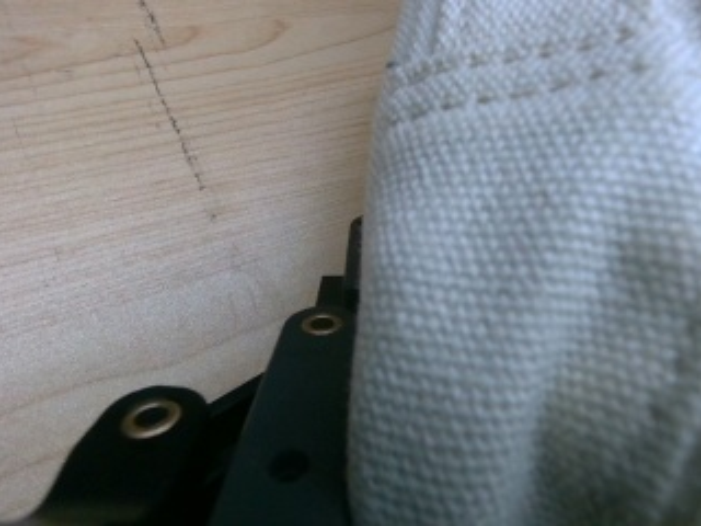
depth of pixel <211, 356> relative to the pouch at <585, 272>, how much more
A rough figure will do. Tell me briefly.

by 7 centimetres

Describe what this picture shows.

A pale, coarsely woven fabric item with stitching fills the right side, next to black gripper parts with brass-coloured rings, over a light wood-grain surface with dark marks.

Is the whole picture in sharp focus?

No, the image is somewhat soft and blurry, especially on the fabric close to the camera.

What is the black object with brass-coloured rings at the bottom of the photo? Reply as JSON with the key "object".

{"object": "robot gripper finger linkage"}

